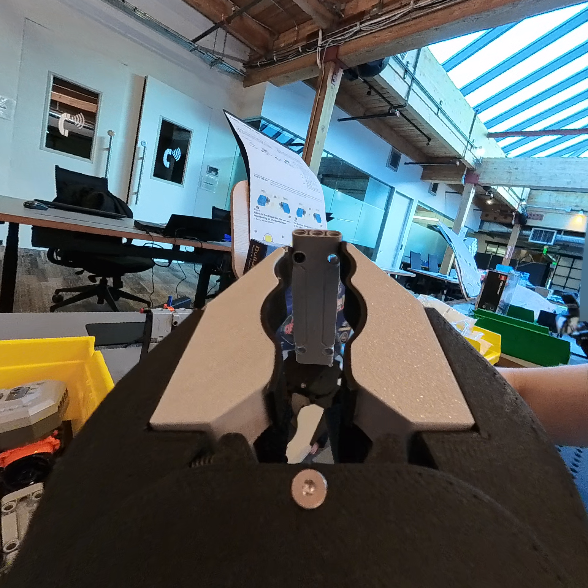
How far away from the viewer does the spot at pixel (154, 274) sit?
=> About 3.89 m.
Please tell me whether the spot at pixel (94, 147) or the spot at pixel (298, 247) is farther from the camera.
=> The spot at pixel (94, 147) is further away.
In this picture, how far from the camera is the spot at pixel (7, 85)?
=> Somewhere near 3.27 m.
